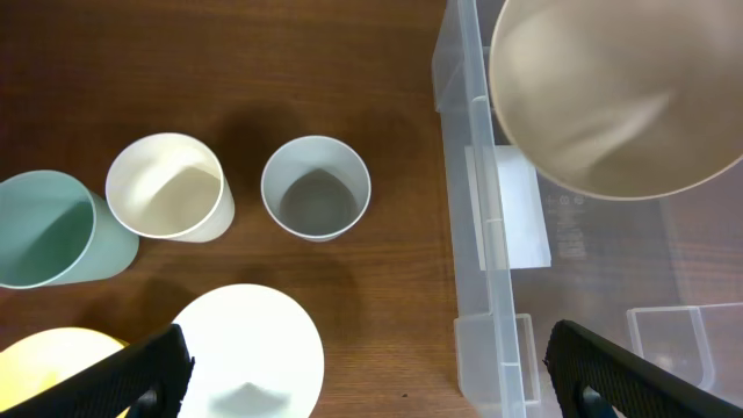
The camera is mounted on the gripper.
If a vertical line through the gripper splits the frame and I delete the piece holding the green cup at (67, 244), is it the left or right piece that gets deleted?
left
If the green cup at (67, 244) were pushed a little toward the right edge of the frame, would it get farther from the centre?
no
